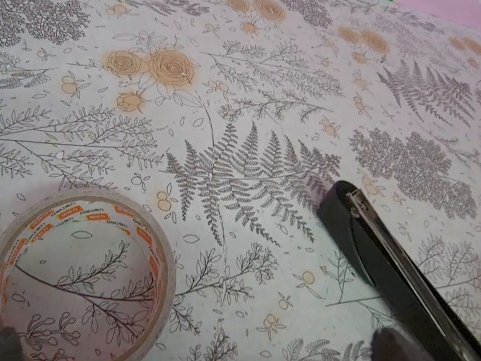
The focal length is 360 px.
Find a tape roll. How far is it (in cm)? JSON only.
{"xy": [80, 271], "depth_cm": 20.1}
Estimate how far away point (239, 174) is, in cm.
27.3
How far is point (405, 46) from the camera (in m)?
0.48
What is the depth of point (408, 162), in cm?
34.3
